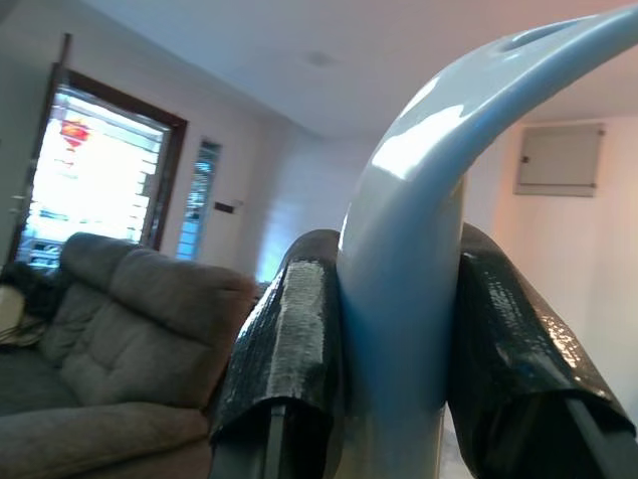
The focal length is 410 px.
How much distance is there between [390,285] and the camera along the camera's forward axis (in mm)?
64

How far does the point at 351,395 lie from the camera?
2.96 inches

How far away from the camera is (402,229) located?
0.062m

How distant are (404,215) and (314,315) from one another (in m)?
0.020

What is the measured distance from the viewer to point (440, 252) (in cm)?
6.3

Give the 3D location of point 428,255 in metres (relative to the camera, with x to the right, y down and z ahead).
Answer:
(0.017, 0.002, 0.062)

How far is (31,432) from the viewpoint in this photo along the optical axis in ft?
2.786

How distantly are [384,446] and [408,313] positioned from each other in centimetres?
2.9

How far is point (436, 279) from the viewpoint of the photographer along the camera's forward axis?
0.211ft

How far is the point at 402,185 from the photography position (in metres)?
0.061

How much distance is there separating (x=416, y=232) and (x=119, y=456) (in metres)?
1.066

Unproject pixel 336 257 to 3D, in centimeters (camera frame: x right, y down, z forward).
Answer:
(0.3, 0.3, 7.4)

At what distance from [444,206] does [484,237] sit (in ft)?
0.077

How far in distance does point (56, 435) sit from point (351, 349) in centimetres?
103.5

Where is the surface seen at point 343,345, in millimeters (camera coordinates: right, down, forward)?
(4, 18, 71)

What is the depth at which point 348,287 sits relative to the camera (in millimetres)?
68

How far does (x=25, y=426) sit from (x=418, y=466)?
3.499 ft

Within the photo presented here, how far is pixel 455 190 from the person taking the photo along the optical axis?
0.062 m
